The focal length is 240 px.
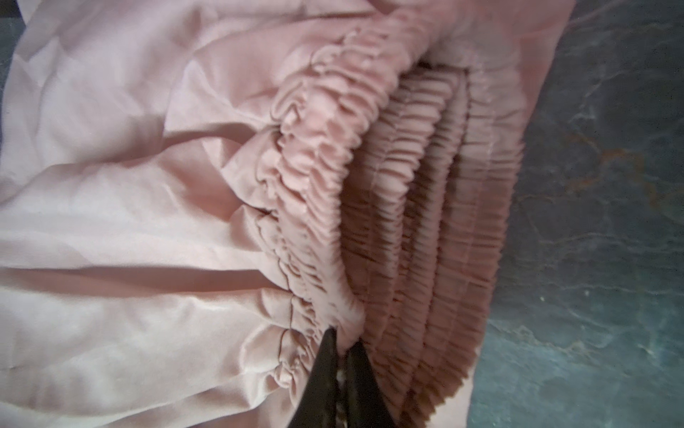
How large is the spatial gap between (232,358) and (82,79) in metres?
0.163

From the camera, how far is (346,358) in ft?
0.256

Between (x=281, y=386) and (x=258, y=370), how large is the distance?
1.5cm

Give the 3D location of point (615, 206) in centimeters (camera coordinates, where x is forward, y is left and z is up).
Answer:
(10.7, -12.4, 0.1)

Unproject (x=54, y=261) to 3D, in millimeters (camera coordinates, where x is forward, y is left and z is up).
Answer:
(139, 164, -29)

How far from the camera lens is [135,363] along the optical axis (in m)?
0.137

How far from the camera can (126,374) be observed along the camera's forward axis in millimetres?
139

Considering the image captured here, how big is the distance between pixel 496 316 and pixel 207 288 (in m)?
0.149

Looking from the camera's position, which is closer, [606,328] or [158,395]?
[606,328]

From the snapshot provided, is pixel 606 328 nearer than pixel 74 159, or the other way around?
pixel 606 328

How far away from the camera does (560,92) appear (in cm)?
10.8

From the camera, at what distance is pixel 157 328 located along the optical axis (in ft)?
0.433

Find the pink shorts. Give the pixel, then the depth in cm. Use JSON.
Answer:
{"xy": [148, 222], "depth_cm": 11.9}

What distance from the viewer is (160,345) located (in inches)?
5.27

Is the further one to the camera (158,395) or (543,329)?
(158,395)

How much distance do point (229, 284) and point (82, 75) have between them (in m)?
0.131

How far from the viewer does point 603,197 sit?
0.352 feet

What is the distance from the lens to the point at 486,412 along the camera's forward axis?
11.9cm
